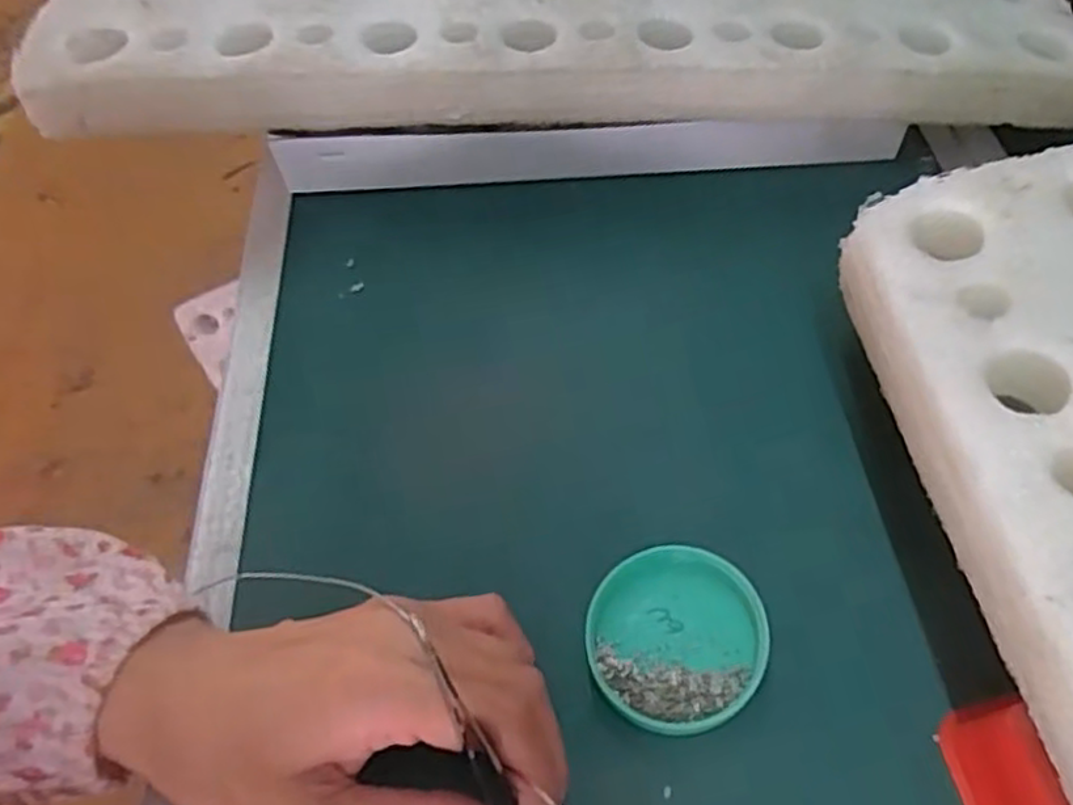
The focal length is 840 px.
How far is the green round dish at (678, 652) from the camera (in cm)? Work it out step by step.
Opposite edges: (677, 545), (677, 737)
Physical span: about 7.2 cm
Span in pixels = 737 - 545 = 192 px
Depth = focal length * physical span / span in pixels = 840 * 7.2 / 192 = 31.5 cm
